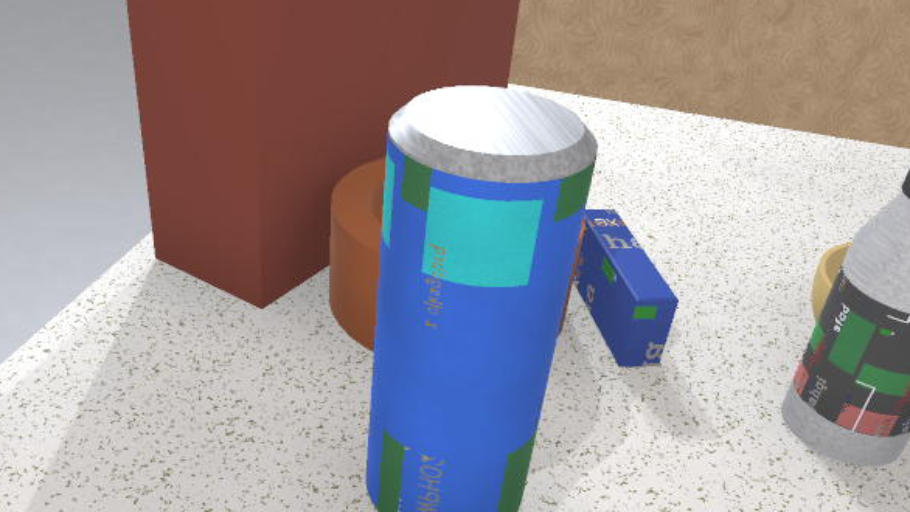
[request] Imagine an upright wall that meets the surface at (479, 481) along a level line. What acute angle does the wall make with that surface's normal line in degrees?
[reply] 90
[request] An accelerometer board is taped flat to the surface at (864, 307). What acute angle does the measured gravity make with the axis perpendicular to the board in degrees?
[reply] 90
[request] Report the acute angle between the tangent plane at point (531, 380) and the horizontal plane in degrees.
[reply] 90
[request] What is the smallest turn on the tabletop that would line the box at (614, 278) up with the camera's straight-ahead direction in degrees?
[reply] 14
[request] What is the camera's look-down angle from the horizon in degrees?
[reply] 30
